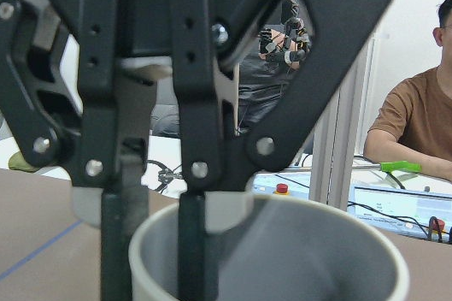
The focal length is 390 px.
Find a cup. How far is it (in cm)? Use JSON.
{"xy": [313, 281], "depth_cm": 15.3}
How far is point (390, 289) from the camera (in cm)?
11.7
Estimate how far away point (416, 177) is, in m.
1.16
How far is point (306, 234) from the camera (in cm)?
15.8
